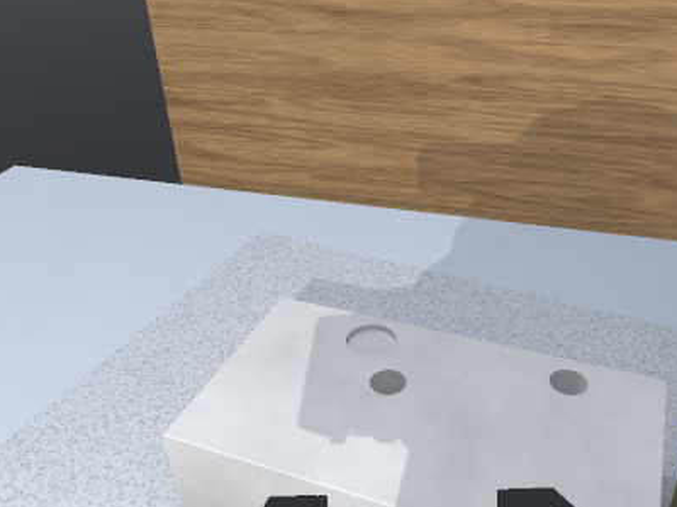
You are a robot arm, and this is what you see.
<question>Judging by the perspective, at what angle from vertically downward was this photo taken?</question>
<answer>about 58°</answer>
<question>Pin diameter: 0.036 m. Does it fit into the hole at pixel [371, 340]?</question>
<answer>no</answer>
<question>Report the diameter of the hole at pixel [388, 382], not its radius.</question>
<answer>about 0.015 m</answer>
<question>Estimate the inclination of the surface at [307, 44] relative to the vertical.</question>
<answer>about 0°</answer>
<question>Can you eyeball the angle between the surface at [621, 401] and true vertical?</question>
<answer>about 90°</answer>
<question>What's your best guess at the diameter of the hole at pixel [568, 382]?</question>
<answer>about 0.015 m</answer>
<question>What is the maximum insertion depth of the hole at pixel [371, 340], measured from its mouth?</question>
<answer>about 0.003 m</answer>
